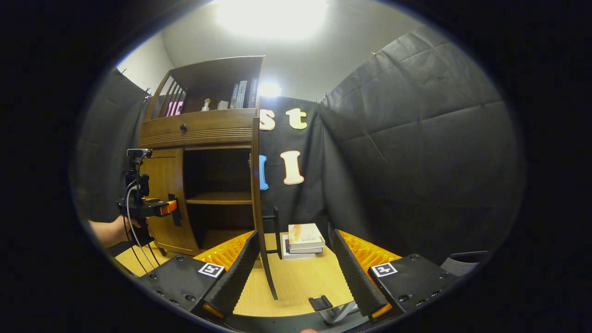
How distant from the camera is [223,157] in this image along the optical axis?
2.613 ft

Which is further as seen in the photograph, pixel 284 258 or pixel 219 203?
pixel 284 258

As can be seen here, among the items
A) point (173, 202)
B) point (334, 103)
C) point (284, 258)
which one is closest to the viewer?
point (173, 202)

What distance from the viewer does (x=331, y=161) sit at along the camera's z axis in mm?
1169

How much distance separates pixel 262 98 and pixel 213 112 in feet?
3.42

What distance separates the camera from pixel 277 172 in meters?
1.21

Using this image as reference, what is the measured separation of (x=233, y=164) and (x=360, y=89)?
97.7 centimetres

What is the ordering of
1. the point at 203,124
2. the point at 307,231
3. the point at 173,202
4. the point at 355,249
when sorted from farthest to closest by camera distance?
the point at 307,231
the point at 203,124
the point at 173,202
the point at 355,249

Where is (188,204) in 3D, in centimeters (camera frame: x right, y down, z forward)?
(-41.7, 14.9, 44.7)

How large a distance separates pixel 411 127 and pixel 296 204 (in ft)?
3.41

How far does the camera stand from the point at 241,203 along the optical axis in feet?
1.65

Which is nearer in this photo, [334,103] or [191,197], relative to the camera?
[191,197]

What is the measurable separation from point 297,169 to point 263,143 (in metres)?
0.38

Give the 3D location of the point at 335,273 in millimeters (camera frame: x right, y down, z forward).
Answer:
(159, 496, 477)

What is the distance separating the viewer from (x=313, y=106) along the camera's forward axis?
1.50 meters

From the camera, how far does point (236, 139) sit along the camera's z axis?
475mm

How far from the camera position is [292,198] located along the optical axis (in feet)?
3.99

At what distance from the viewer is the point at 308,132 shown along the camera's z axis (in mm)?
1364

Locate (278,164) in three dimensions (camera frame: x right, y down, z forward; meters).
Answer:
(-0.161, -0.052, 1.224)

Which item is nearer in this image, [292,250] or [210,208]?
[292,250]

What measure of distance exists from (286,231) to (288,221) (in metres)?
0.10

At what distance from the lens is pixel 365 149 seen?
0.79 m

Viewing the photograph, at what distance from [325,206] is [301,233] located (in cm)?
52.9
